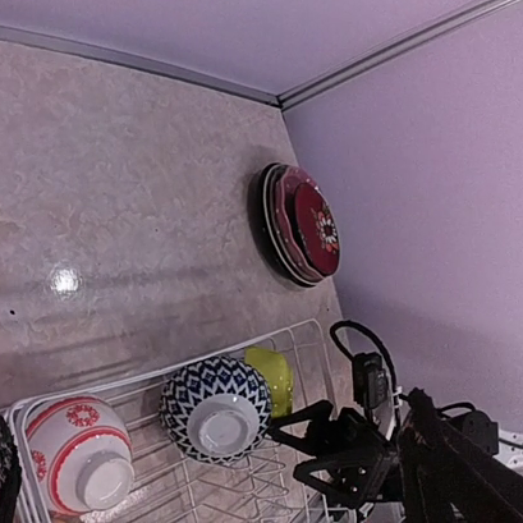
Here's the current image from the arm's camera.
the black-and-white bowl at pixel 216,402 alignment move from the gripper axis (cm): 1.6 to the right, 23.7 down
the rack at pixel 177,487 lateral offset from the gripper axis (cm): 2.5 to the left
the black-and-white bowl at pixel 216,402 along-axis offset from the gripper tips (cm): 21.4
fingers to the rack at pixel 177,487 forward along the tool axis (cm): 20.3
